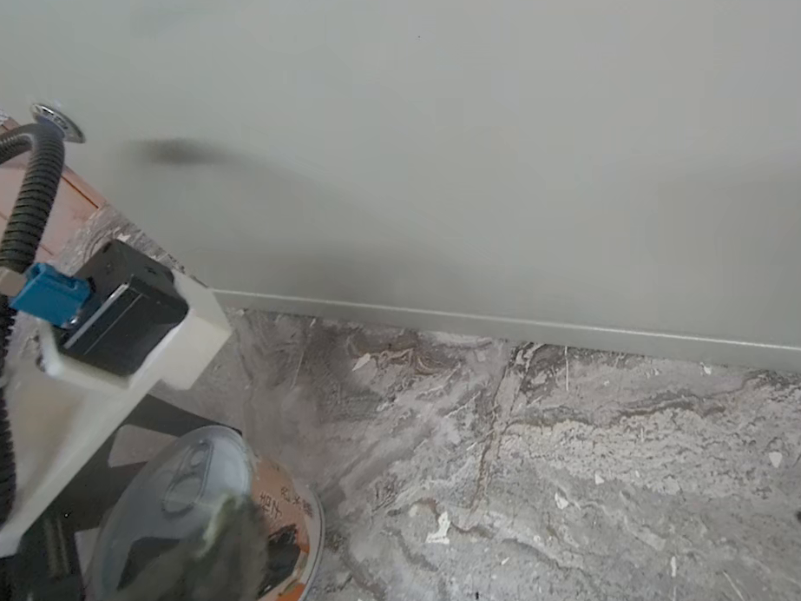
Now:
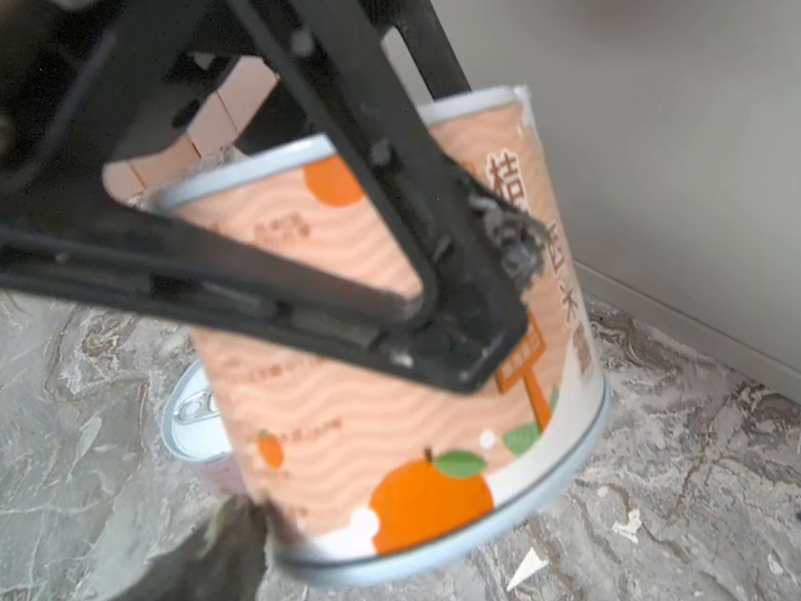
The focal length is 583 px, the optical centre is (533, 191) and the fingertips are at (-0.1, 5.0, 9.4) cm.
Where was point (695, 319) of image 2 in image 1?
[467, 313]
